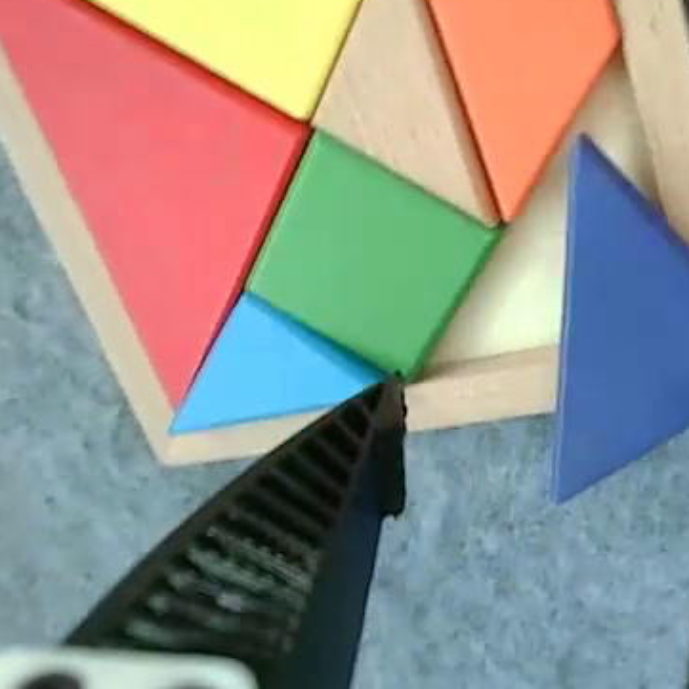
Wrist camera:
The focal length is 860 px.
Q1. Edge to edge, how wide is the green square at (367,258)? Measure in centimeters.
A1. Approximately 3.4 cm.

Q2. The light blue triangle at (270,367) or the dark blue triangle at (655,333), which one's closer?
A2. Closer: the dark blue triangle

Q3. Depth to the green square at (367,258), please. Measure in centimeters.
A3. It's about 14.7 cm away.

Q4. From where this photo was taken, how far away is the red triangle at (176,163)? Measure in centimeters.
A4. That's 14.9 cm.

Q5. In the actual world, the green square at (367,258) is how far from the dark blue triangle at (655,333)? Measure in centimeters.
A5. Roughly 5.0 cm in a straight line.

